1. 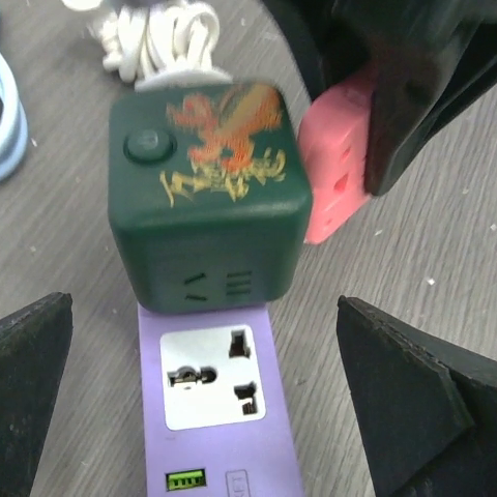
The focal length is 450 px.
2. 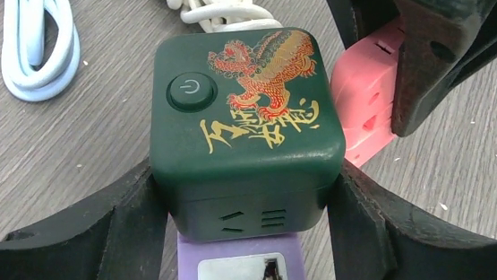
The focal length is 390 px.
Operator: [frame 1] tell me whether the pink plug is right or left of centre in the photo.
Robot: right
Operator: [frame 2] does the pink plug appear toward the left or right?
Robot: right
